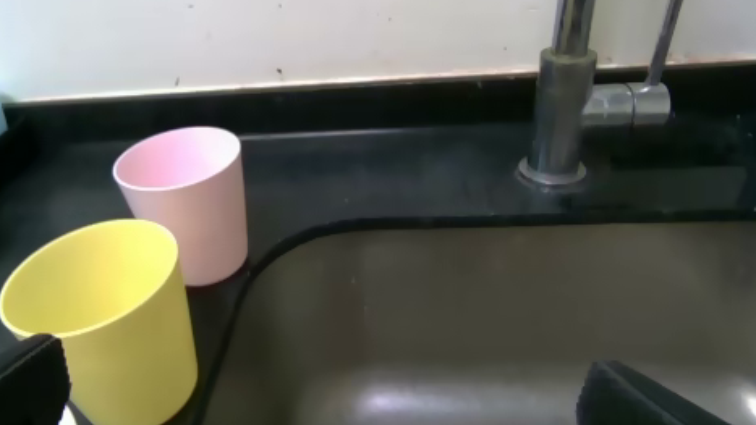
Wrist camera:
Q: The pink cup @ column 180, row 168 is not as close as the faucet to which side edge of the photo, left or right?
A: right
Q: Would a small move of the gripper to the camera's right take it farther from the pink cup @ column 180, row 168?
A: yes
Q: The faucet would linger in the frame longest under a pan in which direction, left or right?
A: right
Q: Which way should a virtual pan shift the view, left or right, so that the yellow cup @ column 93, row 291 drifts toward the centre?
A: left
